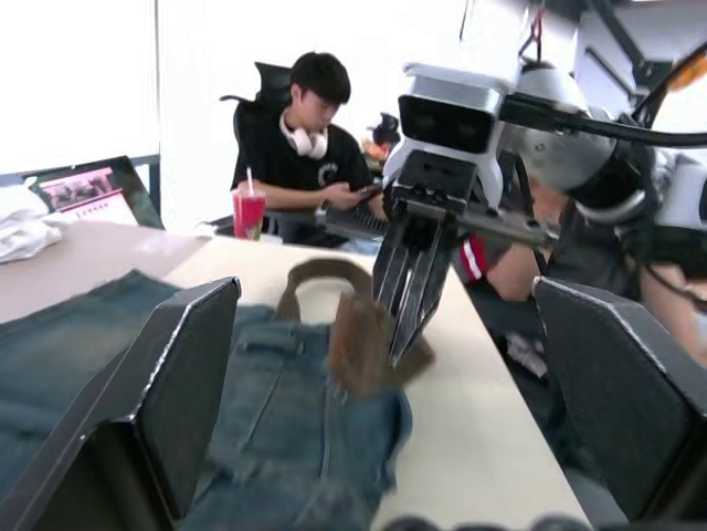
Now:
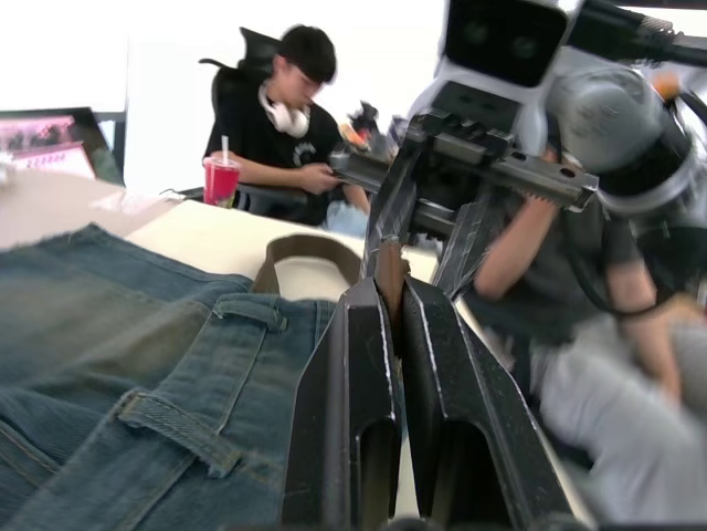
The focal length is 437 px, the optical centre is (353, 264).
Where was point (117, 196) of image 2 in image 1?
[155, 238]
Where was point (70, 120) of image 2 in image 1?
[109, 169]
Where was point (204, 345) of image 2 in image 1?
[232, 374]
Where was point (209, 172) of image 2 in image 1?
[237, 203]
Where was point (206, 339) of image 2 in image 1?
[233, 368]
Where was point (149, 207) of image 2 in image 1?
[182, 247]
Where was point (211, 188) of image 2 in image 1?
[240, 219]
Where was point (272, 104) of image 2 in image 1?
[291, 131]
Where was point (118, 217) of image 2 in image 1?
[157, 259]
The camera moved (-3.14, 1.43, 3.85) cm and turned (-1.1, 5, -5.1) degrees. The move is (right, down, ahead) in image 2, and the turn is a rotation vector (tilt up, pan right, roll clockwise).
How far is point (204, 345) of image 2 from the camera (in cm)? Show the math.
Same point in image 1: (232, 374)
Lens distortion: small
With the camera's turn undone = (232, 374) rotated by (1.1, -5, 5.1) degrees = (181, 355)
Disparity in x = 181 − 204 = -23 px
Pixels from centre = 181 − 353 = -172 px
Depth = (focal length × move right − pixels from centre × move ahead) ÷ disparity = (437 × (-3.14) − (-172) × 3.85) ÷ (-23) = (-1372.18 − (-662.2)) ÷ (-23) = -709.98 ÷ (-23) = 30.9 cm
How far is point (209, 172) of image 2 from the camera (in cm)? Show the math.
Same point in image 1: (237, 203)
Lens distortion: small
With the camera's turn undone = (237, 203) rotated by (1.1, -5, 5.1) degrees = (201, 181)
Disparity in y = 181 − 172 = 9 px, too small to triangulate
Estimated depth ≈ 105.9 cm
